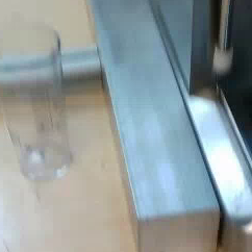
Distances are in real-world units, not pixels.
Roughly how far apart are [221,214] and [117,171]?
0.362 feet

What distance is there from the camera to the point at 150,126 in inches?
17.20

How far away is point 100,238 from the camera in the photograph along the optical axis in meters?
0.428

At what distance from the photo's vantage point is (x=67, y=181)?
469 millimetres

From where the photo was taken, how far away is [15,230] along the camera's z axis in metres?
0.436

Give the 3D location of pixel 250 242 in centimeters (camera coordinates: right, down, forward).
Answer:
(7.2, 6.8, 37.0)

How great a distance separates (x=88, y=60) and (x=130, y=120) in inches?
4.34

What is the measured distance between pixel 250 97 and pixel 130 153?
0.316 feet

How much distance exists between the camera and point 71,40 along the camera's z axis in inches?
23.74

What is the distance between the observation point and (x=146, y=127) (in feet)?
1.431

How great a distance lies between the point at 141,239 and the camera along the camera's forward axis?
0.391 metres

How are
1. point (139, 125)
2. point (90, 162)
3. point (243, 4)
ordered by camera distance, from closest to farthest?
point (243, 4)
point (139, 125)
point (90, 162)

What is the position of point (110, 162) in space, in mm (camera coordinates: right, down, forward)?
(-11, 28, 480)

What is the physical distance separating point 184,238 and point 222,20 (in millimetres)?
140

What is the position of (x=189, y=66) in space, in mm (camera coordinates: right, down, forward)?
(44, -42, 446)

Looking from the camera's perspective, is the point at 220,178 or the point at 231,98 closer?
the point at 220,178

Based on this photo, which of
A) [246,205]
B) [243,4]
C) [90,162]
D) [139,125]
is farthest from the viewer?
[90,162]

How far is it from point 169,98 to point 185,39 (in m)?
0.044

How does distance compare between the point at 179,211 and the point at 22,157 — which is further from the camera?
the point at 22,157

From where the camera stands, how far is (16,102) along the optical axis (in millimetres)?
412

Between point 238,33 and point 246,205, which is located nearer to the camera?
point 246,205

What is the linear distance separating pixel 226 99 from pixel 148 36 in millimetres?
104

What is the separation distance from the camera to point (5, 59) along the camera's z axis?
431 mm
